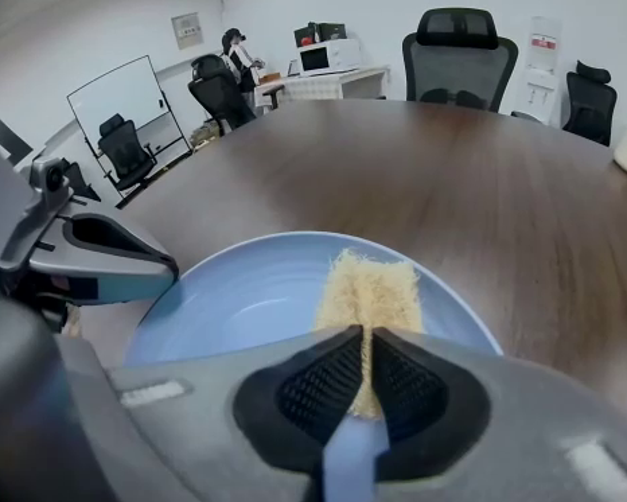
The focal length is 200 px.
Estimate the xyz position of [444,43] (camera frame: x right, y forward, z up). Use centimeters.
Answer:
(53.8, 51.1, 93.0)

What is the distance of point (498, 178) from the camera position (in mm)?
179

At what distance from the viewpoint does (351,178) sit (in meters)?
0.246

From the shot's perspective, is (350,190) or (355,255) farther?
(350,190)

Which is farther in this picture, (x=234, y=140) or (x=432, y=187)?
(x=234, y=140)

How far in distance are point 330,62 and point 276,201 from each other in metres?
1.777

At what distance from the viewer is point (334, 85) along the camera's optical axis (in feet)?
4.301

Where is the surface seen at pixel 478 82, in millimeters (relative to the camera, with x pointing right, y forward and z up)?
(701, 532, 749)

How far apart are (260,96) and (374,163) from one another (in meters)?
2.182

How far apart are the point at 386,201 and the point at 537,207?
0.586ft

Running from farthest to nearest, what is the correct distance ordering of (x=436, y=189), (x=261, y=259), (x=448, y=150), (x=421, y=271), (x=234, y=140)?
(x=234, y=140) > (x=448, y=150) > (x=436, y=189) > (x=261, y=259) > (x=421, y=271)

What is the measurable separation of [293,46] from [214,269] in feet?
11.625

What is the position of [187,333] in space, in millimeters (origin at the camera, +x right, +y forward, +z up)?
(-103, 156, -67)

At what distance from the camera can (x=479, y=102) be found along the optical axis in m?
0.581

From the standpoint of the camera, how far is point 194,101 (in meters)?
2.820

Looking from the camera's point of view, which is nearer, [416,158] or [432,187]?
[432,187]

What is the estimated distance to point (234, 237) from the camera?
232 millimetres

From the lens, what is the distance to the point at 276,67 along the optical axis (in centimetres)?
256.1

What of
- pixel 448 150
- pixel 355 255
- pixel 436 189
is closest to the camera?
pixel 355 255

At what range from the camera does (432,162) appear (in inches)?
9.02

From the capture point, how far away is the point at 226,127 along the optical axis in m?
1.602

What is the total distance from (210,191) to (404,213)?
300 mm

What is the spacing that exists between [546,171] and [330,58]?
5.956 ft
